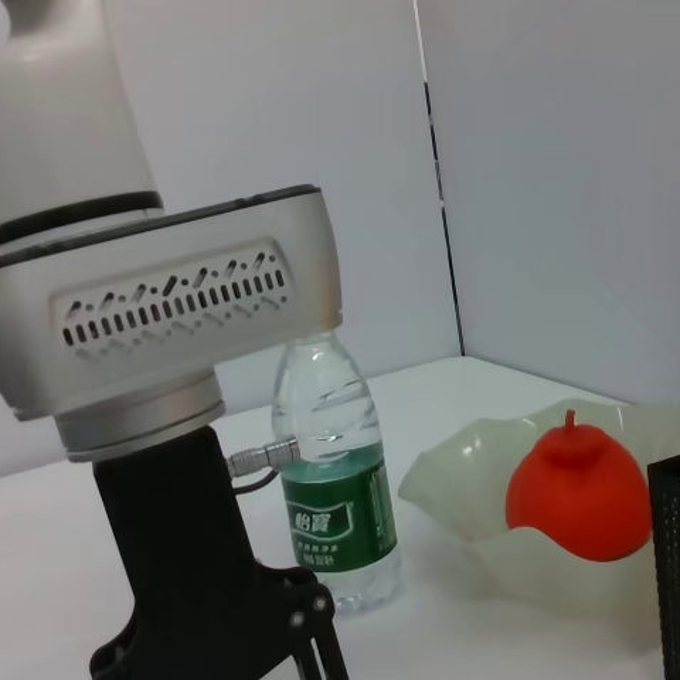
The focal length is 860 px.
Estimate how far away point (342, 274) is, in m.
0.950
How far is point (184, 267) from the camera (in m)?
0.251
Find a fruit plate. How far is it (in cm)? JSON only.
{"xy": [458, 480], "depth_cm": 55.6}
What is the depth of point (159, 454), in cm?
27.2
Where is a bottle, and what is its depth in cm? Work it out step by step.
Position in the image: (335, 489)
Edge pixels: (283, 482), (384, 464)
Apparent span = √((384 - 283)² + (482 - 464)²) = 103 px
Actual span ≈ 5.6 cm
Depth = focal length × actual span / apparent span = 860 × 5.6 / 103 = 46.8 cm
